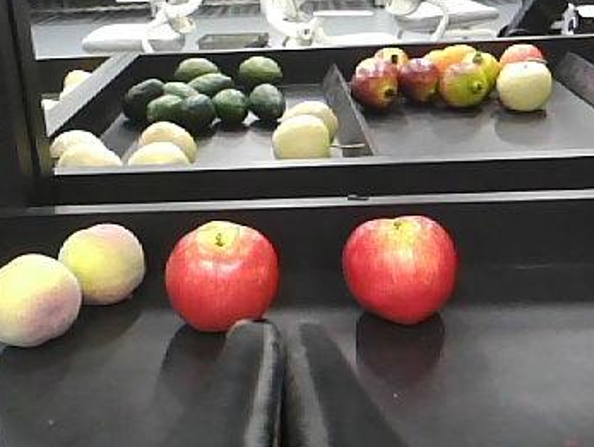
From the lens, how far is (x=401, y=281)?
2.301ft

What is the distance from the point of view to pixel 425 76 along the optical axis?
1.388 meters

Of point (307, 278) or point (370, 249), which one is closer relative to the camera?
point (370, 249)

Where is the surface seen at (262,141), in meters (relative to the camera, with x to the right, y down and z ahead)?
(-0.052, -0.122, 1.255)

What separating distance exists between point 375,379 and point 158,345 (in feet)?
0.623

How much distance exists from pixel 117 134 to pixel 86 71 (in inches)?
12.89

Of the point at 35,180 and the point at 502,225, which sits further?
the point at 35,180

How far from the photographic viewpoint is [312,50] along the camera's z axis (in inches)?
61.72

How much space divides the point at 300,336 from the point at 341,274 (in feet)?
2.374

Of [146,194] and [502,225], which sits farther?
[146,194]

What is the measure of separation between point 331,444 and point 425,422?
543 mm

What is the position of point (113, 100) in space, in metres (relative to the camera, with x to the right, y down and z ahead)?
(-0.306, -0.205, 1.397)

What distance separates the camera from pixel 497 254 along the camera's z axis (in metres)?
0.835

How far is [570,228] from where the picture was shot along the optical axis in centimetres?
82.3

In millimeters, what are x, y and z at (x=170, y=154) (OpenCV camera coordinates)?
(-150, -81, 996)

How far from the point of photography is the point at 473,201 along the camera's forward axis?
2.676 feet

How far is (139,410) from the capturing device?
2.099ft

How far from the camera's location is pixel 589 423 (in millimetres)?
597

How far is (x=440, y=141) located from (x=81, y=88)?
1.859 ft

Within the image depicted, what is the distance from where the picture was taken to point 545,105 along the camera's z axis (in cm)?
138.0

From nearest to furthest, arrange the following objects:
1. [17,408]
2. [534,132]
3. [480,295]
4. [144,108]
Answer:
[17,408] < [480,295] < [534,132] < [144,108]

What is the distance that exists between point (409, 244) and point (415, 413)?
0.152 meters

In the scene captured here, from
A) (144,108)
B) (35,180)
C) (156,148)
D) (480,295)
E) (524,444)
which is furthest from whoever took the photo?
(144,108)
